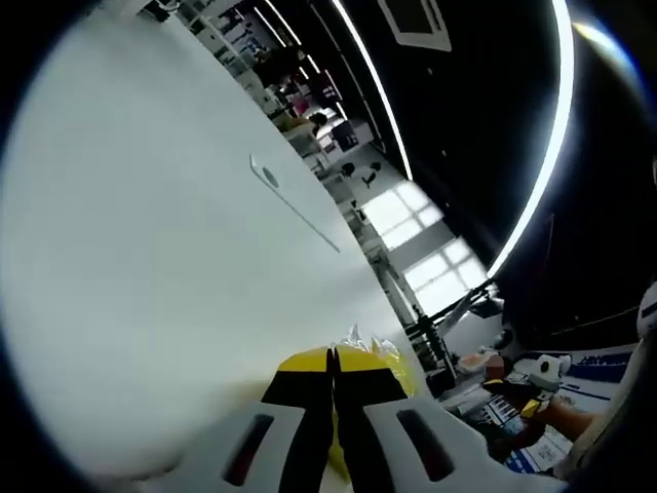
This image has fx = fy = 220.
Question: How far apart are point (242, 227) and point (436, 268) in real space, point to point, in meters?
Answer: 5.100 meters

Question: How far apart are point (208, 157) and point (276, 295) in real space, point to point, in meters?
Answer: 0.151 meters

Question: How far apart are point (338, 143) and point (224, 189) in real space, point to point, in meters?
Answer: 3.706 meters

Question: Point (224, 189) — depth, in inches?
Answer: 7.2 inches

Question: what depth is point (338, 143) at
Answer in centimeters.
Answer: 345.3 centimeters

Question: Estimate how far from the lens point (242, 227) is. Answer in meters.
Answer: 0.181 meters

